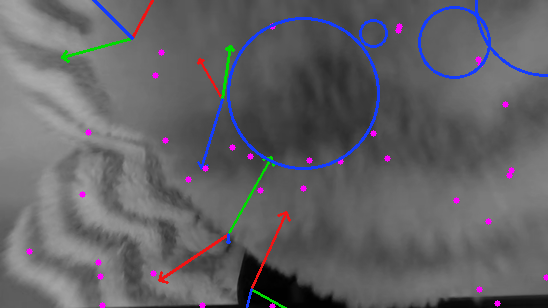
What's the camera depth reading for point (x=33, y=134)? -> Close to 12.6 cm.
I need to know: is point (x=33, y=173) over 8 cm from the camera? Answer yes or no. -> yes
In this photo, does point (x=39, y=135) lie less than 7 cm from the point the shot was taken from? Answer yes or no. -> no
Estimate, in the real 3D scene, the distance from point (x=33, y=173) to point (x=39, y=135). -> 2.1 cm or so.
